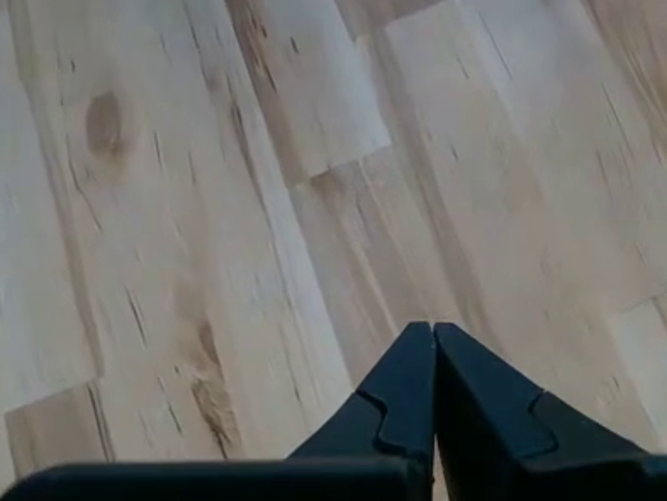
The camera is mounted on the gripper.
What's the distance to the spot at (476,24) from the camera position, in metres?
0.212
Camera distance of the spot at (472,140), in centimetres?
20.2
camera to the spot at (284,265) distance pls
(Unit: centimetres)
20.9
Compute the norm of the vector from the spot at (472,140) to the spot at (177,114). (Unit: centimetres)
12.2
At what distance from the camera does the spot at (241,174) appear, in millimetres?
221
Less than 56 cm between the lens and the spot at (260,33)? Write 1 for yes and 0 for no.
1
